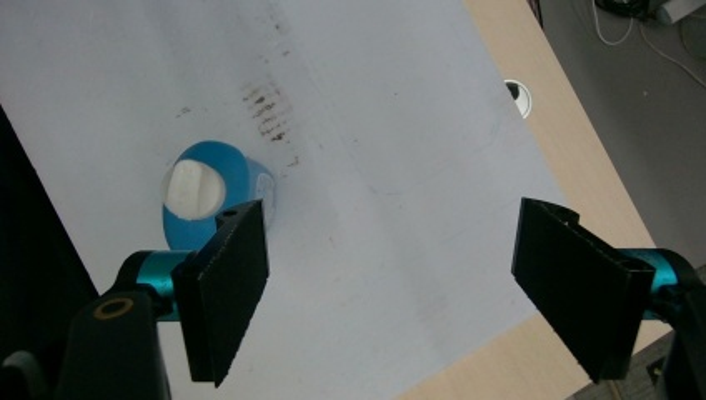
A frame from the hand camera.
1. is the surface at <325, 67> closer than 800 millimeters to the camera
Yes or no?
Yes
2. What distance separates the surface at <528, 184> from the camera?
About 419 millimeters
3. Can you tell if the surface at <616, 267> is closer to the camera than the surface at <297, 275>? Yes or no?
Yes
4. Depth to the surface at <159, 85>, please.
About 387 millimeters
